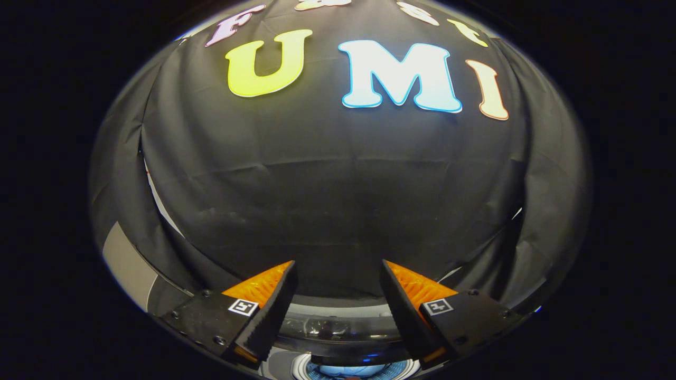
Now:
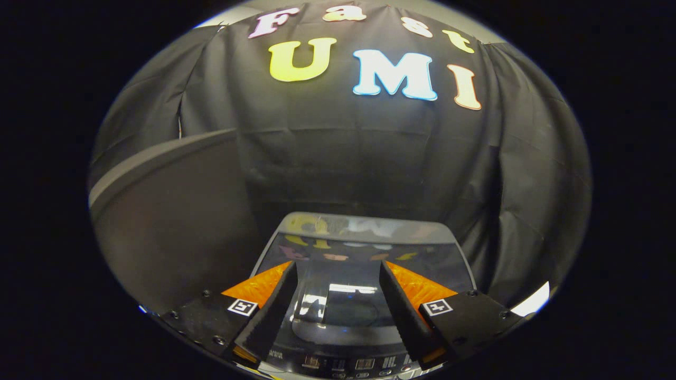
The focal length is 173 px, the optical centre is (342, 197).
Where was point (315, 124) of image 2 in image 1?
[294, 155]
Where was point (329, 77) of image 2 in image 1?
[307, 84]
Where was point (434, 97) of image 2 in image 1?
[458, 108]
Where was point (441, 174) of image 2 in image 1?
[458, 206]
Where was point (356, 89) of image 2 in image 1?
[346, 100]
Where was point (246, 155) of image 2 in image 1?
[221, 198]
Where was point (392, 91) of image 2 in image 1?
[399, 99]
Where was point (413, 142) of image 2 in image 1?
[429, 172]
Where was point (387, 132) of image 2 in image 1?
[395, 162]
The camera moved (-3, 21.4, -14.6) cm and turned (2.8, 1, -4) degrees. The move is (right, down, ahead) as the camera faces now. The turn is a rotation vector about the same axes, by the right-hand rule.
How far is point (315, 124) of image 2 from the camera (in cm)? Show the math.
In image 1: (294, 155)
Lens distortion: too large to triangulate
Depth ≈ 64.1 cm
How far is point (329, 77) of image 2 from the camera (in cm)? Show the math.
In image 1: (307, 84)
Lens distortion: too large to triangulate
Depth ≈ 55.1 cm
